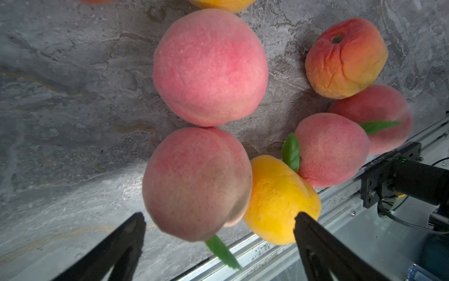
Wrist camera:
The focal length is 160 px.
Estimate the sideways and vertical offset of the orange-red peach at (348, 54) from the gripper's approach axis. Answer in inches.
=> Right: 4.7 inches, up: 3.3 inches.
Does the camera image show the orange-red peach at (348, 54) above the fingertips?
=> Yes.
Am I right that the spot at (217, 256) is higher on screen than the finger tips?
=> No.
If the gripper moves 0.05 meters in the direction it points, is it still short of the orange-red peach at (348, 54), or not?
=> Yes.
